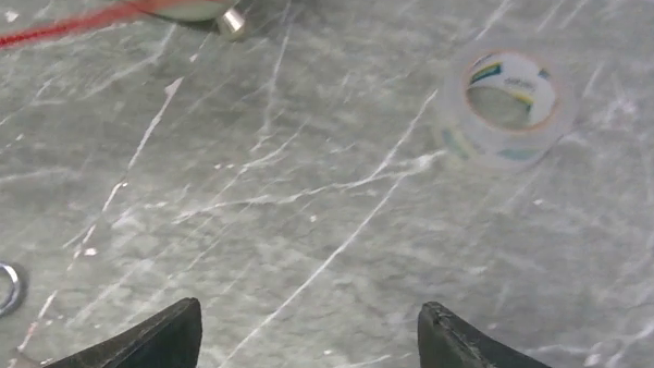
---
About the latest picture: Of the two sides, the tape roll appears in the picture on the right.
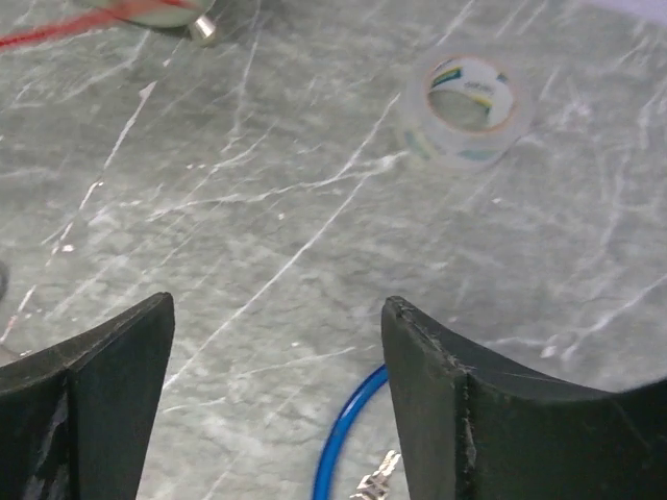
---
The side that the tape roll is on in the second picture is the right.
